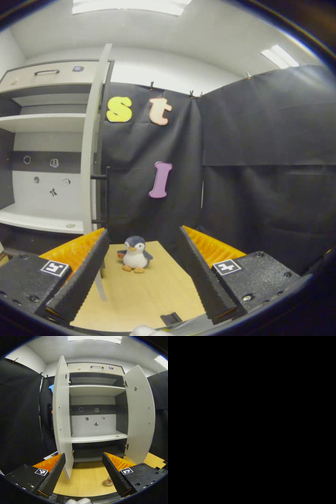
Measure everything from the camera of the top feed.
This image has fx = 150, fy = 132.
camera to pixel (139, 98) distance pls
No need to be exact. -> 40in.
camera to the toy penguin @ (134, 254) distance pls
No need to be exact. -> 24in.
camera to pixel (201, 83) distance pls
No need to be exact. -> 50in.
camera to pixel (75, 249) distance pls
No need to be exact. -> 3in.
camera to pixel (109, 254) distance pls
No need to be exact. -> 29in.
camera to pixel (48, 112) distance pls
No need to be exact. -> 21in.
